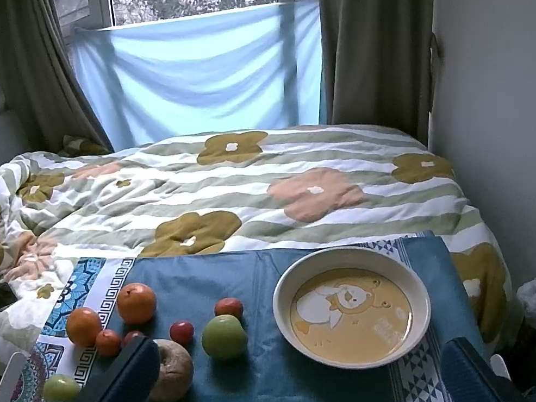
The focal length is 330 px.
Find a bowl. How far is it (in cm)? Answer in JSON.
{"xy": [334, 258], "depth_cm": 48.2}
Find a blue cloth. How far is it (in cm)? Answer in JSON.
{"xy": [237, 69], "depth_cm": 147.2}
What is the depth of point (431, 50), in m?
1.226
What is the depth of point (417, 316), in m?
0.402
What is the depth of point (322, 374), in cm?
36.7
